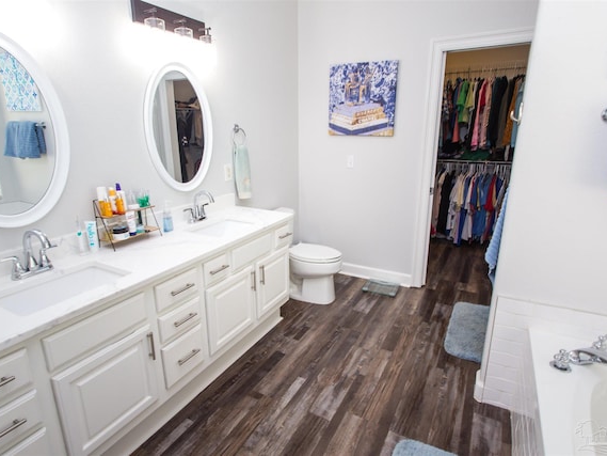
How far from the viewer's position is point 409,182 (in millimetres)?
3202

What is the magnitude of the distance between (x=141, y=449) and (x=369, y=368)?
1.32 m

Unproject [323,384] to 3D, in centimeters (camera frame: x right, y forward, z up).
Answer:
(12, 212, -91)

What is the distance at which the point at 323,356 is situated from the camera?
7.85 ft

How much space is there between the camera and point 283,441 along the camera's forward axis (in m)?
1.74

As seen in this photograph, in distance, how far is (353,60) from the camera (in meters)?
3.18

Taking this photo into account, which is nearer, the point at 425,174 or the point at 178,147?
the point at 178,147

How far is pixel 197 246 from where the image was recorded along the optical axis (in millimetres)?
1924

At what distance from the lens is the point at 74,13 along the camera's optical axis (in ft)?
5.34

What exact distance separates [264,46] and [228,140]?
2.88 ft

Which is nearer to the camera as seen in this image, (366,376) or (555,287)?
(555,287)

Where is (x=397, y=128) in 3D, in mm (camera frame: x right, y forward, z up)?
(801, 3138, 850)

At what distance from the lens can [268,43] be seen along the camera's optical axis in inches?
116

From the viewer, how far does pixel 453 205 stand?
4.45 meters

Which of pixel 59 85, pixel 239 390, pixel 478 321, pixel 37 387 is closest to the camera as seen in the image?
pixel 37 387

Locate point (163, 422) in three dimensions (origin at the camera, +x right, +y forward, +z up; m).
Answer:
(-0.71, 1.83, -0.99)

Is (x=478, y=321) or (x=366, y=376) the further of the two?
(x=478, y=321)

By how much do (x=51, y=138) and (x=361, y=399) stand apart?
203cm

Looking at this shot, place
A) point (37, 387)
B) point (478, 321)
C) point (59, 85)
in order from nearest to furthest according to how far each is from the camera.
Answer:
point (37, 387) < point (59, 85) < point (478, 321)

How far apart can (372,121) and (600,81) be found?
6.06 ft

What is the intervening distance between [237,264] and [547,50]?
1.78 metres

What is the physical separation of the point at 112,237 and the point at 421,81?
100 inches

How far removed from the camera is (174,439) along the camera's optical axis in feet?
5.71
